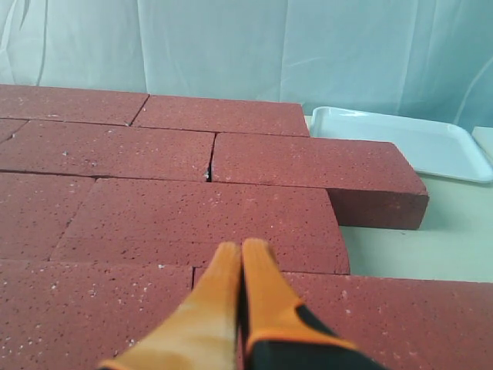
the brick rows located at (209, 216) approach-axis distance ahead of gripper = 209 mm
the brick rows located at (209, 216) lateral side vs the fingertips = Left
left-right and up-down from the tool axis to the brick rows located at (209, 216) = Left 30 mm, down 90 mm
